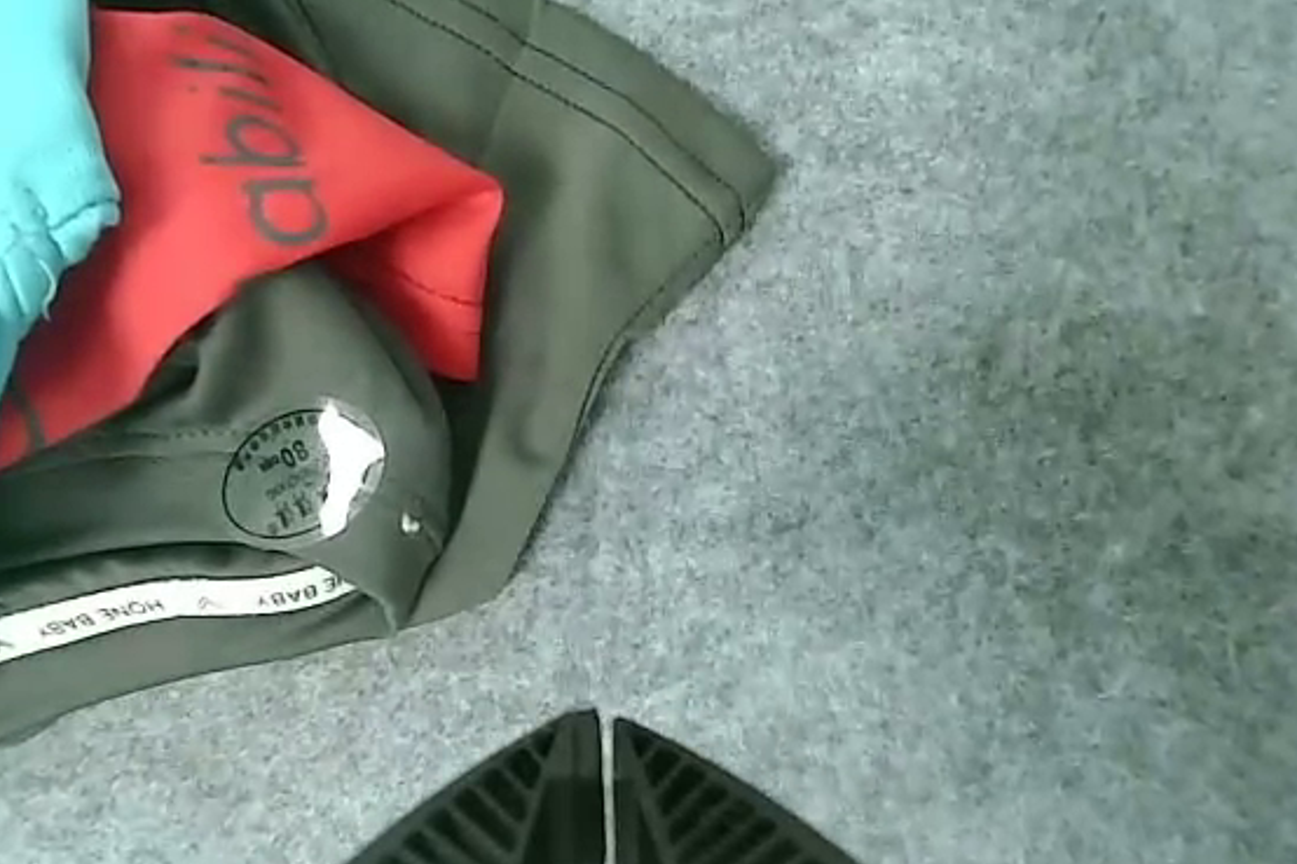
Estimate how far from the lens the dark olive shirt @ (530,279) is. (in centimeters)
About 22.0 centimeters
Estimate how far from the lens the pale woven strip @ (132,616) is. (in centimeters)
About 20.5 centimeters
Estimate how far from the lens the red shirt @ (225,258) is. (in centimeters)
About 17.1 centimeters
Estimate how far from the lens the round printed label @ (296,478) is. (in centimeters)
About 19.8 centimeters
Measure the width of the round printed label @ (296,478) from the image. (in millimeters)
About 23 millimeters
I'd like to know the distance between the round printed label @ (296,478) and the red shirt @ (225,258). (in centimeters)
About 4.3 centimeters
